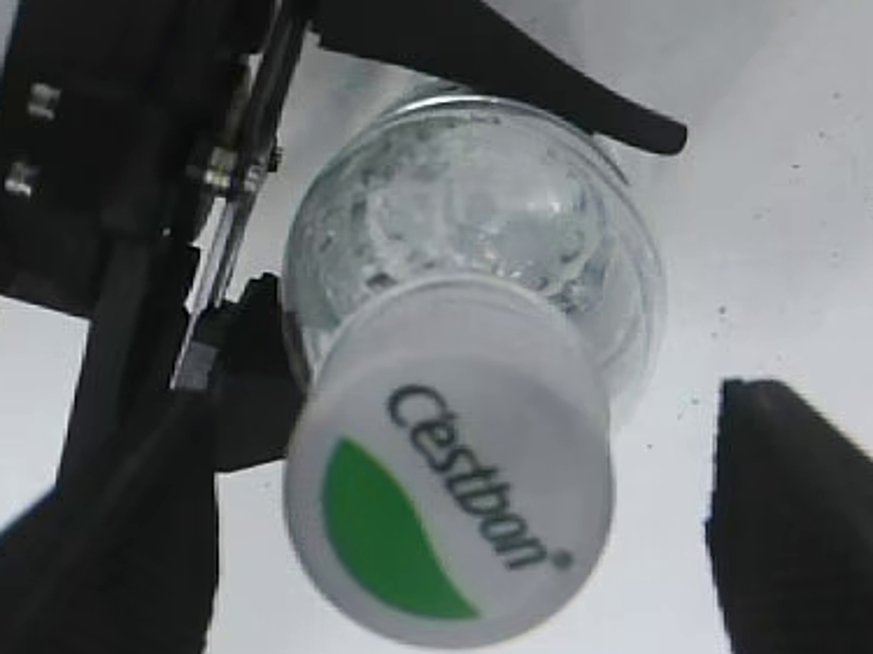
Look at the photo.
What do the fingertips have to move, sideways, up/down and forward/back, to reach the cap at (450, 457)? The move is 0.002 metres to the left, 0.008 metres up and 0.008 metres back.
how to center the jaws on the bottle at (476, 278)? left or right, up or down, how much Adjust 0.001 metres to the right and 0.017 metres up.
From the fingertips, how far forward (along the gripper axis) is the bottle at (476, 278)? Something like 0.013 metres.
